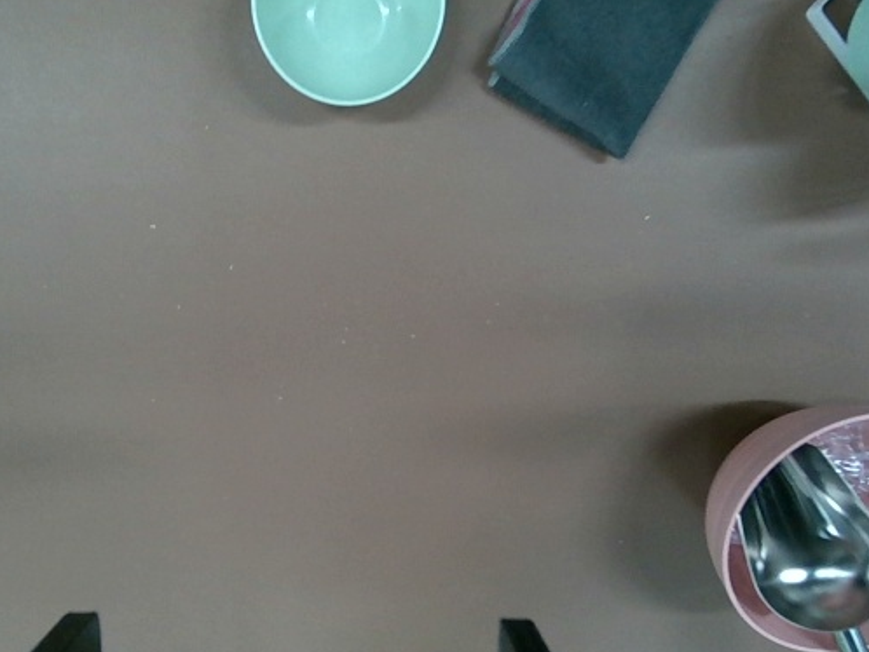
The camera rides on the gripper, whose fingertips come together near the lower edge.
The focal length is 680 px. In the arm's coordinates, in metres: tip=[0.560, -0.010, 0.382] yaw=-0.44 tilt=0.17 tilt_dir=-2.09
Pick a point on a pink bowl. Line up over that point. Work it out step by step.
Pink bowl: at (761, 450)
Spot straight below the gripper: (337, 327)
Error right in the image ≈ 0.309 m
Error up in the image ≈ -0.081 m
Image right, in the arm's axes = (cos(yaw), sin(yaw)) = (cos(-0.44), sin(-0.44)) = (0.905, -0.426)
Image up, in the arm's axes = (-sin(yaw), cos(yaw)) = (0.426, 0.905)
Move = error right × image right + error up × image up = 0.309 × (0.905, -0.426) + (-0.081) × (0.426, 0.905) = (0.245, -0.205) m
Goal = tip + move = (0.560, -0.010) + (0.245, -0.205) = (0.805, -0.215) m
Length of the move = √(0.245² + (-0.205)²) = 0.319 m
Lined up before the move (within 0.02 m)? 0.319 ≥ 0.02, so no
